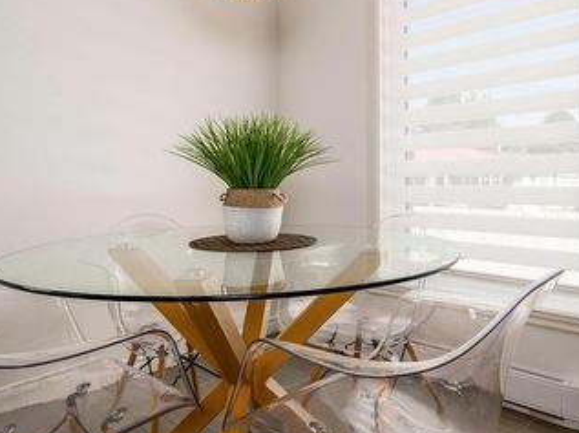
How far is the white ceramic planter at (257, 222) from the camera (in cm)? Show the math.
Opposite edges: (223, 224), (281, 224)
True span: about 20.3 cm
Span in the image = 281 - 223 = 58 px
Focal length: about 470 px
Distance from the camera = focal length * true span / span in the image = 470 * 20.3 / 58 = 164.5 cm
